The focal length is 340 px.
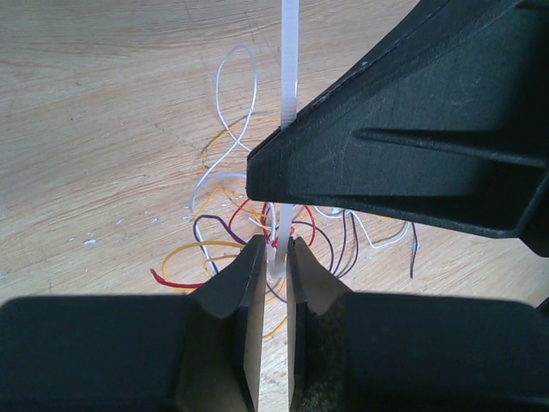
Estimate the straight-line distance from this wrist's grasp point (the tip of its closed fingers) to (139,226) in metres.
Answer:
0.172

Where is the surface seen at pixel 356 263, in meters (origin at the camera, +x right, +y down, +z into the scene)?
(0.088, 0.060, 0.361)

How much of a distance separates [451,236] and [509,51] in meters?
0.381

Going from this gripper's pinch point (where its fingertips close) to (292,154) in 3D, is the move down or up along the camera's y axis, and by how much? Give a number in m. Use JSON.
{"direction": "up", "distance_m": 0.033}

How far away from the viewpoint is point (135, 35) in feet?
0.983

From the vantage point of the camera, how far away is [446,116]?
3.55 inches

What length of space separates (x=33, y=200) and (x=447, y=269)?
0.434 metres

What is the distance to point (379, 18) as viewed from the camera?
41.3 cm

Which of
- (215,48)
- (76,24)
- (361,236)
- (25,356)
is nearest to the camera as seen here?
(25,356)

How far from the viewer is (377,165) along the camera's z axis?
0.319 feet

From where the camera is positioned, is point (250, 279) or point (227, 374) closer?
point (227, 374)

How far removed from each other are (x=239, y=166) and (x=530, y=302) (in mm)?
446

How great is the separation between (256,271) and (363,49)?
37.7 cm

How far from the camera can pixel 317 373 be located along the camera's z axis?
0.060 metres

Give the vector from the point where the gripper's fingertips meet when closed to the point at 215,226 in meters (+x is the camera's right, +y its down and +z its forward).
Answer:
(-0.048, -0.001, 0.159)

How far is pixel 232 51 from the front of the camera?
33.4 centimetres

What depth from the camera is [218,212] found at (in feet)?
1.020

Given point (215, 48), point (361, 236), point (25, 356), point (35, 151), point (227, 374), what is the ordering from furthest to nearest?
point (361, 236) > point (215, 48) > point (35, 151) > point (227, 374) > point (25, 356)

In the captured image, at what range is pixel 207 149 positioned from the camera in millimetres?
313

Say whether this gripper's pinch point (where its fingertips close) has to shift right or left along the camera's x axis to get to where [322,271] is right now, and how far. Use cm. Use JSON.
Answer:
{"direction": "right", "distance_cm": 2.0}

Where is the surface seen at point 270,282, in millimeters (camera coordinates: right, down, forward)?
(-4, 72, 322)

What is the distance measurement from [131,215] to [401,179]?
0.794ft

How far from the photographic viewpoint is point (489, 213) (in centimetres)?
9.9

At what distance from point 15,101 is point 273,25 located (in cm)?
24.8

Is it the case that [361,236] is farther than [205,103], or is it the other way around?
[361,236]

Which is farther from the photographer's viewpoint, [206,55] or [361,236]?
[361,236]

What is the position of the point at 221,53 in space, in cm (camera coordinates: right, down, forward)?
(-5.2, -15.1, 32.9)
